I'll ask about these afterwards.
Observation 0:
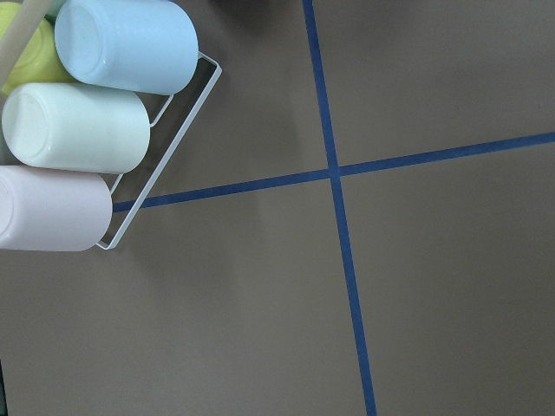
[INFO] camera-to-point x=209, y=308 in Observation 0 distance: 42.4 centimetres.
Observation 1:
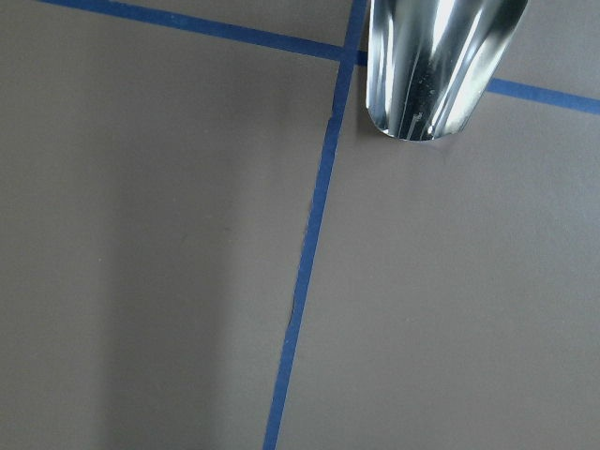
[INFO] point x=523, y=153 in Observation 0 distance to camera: 39.3 centimetres.
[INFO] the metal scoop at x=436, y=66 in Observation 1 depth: 28.2 centimetres.
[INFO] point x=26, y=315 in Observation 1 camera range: 32.7 centimetres.
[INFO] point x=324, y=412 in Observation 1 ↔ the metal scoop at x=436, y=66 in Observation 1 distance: 26.5 centimetres.
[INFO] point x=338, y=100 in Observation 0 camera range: 41.2 centimetres.
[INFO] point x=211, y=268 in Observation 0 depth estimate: 42.4 centimetres.
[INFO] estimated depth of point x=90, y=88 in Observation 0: 30.3 centimetres.
